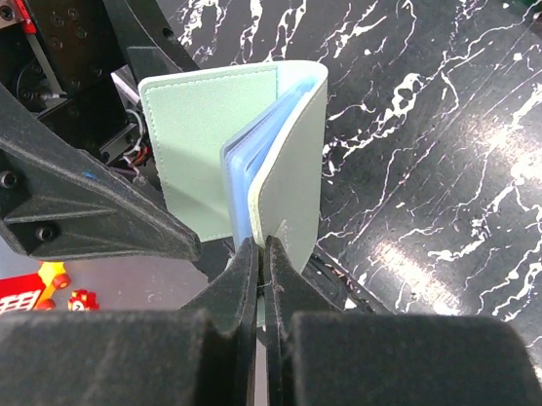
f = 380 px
1. The surface at (366, 144) or the surface at (53, 249), farther from camera?
From the camera's viewpoint, the farther of the surface at (366, 144) and the surface at (53, 249) is the surface at (366, 144).
2. The surface at (107, 39) or the surface at (509, 112), farther from camera?
From the camera's viewpoint, the farther of the surface at (107, 39) and the surface at (509, 112) is the surface at (509, 112).
3. The surface at (495, 69) or the surface at (68, 198), farther from camera?
From the camera's viewpoint, the farther of the surface at (495, 69) and the surface at (68, 198) is the surface at (495, 69).
4. What is the Euclidean distance between the surface at (509, 112) and the surface at (525, 120)?
The surface at (525, 120) lies at a distance from the surface at (509, 112) of about 15 mm.
5. The surface at (107, 39) and the surface at (68, 198): distance?
The segment joining the surface at (107, 39) and the surface at (68, 198) has a length of 89 mm.
6. What's the distance from my viewpoint to the surface at (525, 120)?
From the lens, the surface at (525, 120) is about 333 mm away.
